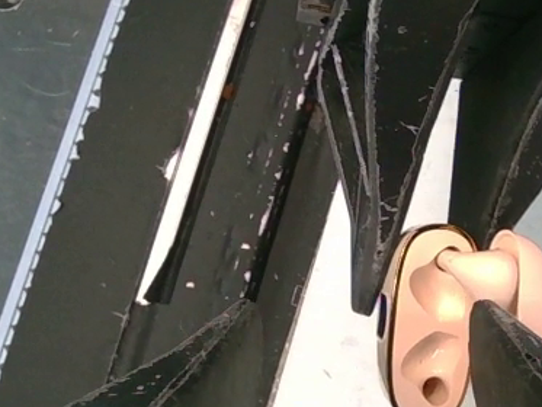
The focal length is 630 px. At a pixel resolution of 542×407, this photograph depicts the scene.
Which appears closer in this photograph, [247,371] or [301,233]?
[247,371]

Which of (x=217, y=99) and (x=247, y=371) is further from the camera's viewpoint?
(x=217, y=99)

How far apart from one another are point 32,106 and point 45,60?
2.9 centimetres

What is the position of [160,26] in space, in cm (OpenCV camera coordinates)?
(-6.5, -10.7, 40.0)

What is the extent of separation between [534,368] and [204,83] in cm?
32.6

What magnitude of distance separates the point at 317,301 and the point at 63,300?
146 mm

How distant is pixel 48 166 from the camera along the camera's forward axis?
39.0 centimetres

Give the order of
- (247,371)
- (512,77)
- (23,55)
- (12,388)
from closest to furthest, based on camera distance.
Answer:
(247,371) → (512,77) → (12,388) → (23,55)

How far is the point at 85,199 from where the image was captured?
0.386 metres

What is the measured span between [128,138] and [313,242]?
125 millimetres

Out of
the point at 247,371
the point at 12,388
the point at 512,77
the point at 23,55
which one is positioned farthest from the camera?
the point at 23,55

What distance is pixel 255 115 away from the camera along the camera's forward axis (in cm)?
39.0

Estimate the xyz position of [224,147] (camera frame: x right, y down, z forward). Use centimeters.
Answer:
(-2.6, -3.3, 38.8)

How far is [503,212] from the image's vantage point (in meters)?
0.159

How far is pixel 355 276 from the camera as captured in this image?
0.606 ft

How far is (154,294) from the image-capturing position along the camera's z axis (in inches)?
14.73

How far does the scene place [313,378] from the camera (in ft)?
1.192

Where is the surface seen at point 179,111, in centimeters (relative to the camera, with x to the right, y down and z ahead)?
(-5.3, -5.5, 39.1)

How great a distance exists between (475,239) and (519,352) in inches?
2.73

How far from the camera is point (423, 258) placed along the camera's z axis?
160 millimetres

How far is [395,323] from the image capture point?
15.8cm

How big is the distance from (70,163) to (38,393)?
0.435ft

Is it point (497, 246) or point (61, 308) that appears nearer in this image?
point (497, 246)
